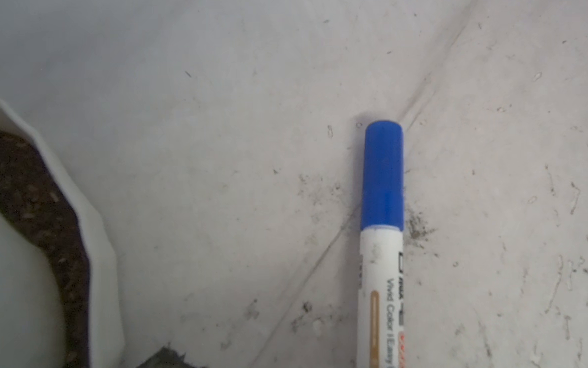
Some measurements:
The distance from the camera to the spot at pixel (363, 49) comes out to 13 cm.
In this photo, of the spot at pixel (83, 233) and the spot at pixel (292, 103), the more distant one is the spot at pixel (292, 103).
For the spot at pixel (534, 82) versus the spot at pixel (383, 273), the deeper object is the spot at pixel (534, 82).
